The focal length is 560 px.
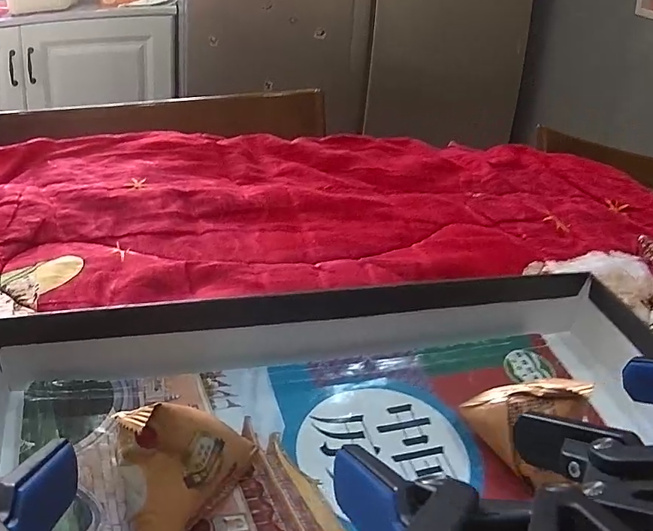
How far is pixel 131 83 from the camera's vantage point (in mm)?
1540

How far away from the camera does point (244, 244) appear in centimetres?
35.3

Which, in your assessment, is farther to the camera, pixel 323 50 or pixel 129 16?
pixel 129 16

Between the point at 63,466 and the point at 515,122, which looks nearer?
the point at 63,466

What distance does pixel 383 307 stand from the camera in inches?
10.38

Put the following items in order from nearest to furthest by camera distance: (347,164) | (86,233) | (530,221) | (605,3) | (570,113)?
(86,233) < (530,221) < (347,164) < (605,3) < (570,113)

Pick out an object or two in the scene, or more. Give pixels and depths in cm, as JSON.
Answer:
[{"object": "shallow black-rimmed tray", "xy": [293, 307], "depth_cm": 24.7}, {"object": "red quilted cloth", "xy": [218, 198], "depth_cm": 39.0}, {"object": "brown pyramid-shaped wrapped packet", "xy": [184, 473], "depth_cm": 15.9}]

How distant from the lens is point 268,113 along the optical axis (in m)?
0.643

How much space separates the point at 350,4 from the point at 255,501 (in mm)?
1290

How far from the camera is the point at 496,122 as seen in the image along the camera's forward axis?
4.969ft

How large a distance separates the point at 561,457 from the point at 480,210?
306 mm

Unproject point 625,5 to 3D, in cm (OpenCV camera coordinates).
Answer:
(76.5, -63.7, 112.9)

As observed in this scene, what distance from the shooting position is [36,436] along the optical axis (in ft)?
0.621

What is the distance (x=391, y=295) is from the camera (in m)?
0.264

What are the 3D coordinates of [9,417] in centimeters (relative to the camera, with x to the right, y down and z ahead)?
(-12.5, 6.0, 19.2)

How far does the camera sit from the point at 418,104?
4.680 feet

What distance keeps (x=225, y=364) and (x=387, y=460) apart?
8.2 centimetres

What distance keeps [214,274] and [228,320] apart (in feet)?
0.276
